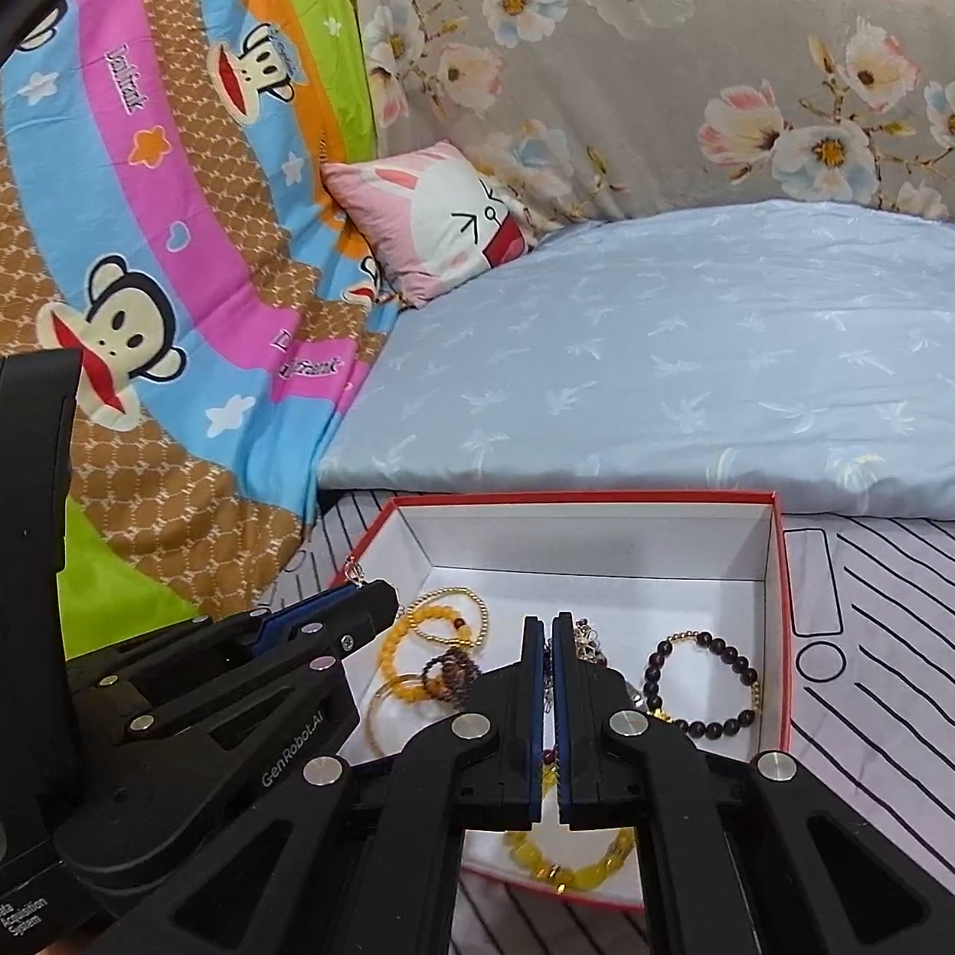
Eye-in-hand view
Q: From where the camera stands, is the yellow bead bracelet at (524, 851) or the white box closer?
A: From the camera's viewpoint, the closer of the yellow bead bracelet at (524, 851) and the white box is the yellow bead bracelet.
